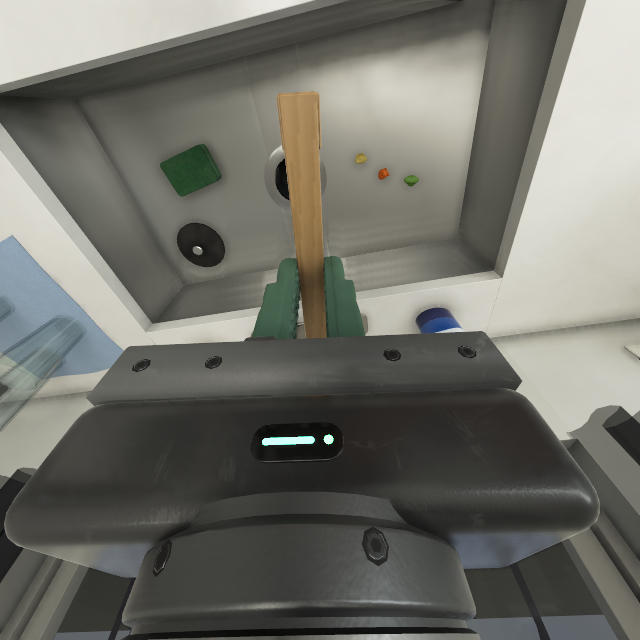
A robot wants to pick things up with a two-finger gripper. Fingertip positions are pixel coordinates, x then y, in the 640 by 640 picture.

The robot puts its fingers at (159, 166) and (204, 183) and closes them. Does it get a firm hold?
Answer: No

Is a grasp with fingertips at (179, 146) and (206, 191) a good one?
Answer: Yes

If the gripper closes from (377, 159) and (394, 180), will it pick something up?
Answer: Yes

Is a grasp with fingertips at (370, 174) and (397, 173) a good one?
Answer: Yes

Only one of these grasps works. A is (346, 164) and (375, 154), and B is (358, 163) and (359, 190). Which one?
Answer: A

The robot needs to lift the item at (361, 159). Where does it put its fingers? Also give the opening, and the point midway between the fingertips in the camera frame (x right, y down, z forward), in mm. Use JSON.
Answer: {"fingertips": [[345, 160], [376, 156]], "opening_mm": 64, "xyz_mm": [82, -327, 523]}

